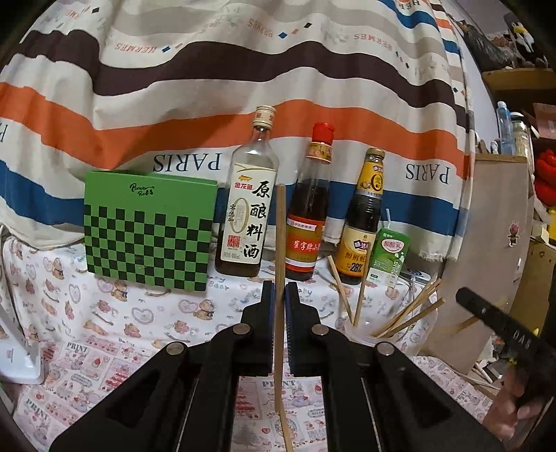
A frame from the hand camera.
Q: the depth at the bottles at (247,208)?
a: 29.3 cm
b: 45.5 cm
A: a
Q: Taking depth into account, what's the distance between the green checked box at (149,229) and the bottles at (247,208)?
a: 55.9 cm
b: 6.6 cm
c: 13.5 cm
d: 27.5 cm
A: c
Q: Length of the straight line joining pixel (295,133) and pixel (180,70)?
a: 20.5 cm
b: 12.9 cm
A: a
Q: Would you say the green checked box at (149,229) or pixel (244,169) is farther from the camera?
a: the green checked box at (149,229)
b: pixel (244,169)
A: b
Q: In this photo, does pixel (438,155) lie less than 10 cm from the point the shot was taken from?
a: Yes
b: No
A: b
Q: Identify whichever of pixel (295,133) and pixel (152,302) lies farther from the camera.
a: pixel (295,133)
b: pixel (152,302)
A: a
